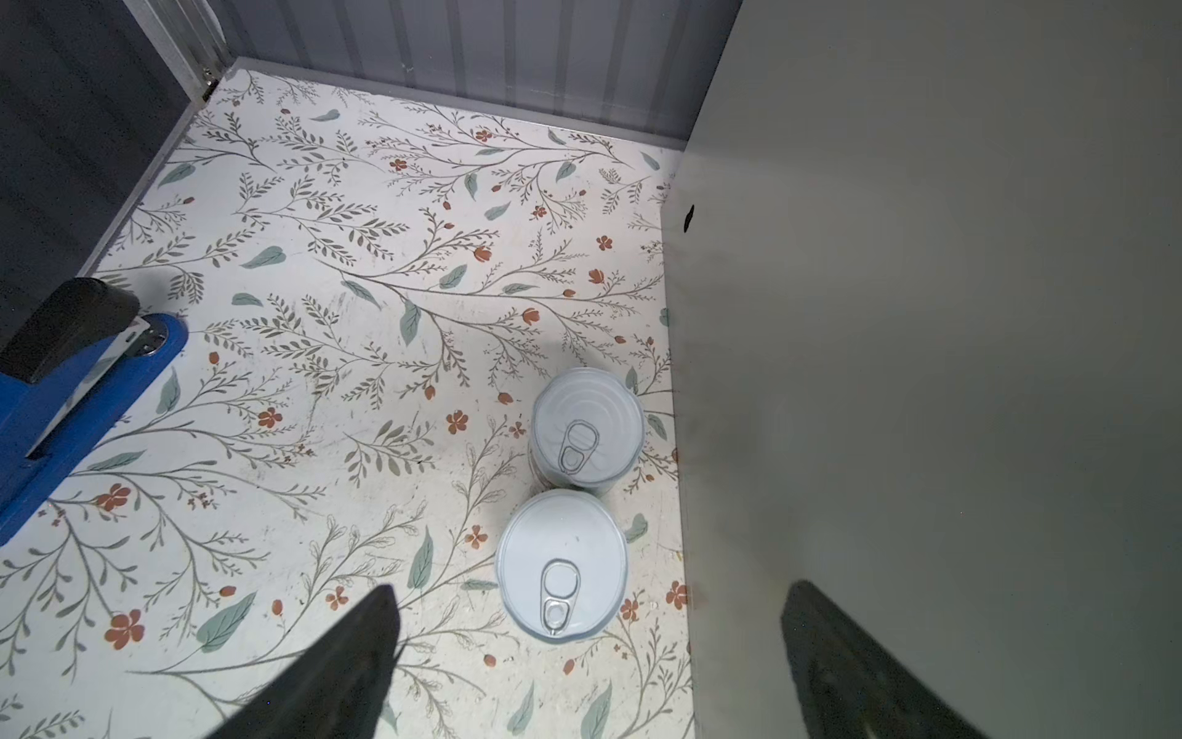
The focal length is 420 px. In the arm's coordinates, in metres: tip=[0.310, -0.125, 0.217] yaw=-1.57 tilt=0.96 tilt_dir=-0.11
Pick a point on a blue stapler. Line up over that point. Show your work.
Blue stapler: at (112, 350)
Going straight down, the gripper lands at: (546, 606)
Offset right in the image ≈ -0.283 m
Offset up in the image ≈ 0.140 m
Image right, in the arm's axes = (cos(yaw), sin(yaw)) = (cos(-1.57), sin(-1.57)) = (0.001, -1.000)
Image up, in the arm's axes = (-sin(yaw), cos(yaw)) = (1.000, 0.001)
Move = offset right * image right + offset up * image up = -0.283 * (0.001, -1.000) + 0.140 * (1.000, 0.001) = (0.140, 0.283) m
Goal = tip + move = (0.310, -0.125) + (0.140, 0.283) = (0.450, 0.158) m
Distance to move = sqrt(0.140^2 + 0.283^2) = 0.316 m
Lined up before the move (within 0.02 m)? 0.316 >= 0.02, so no
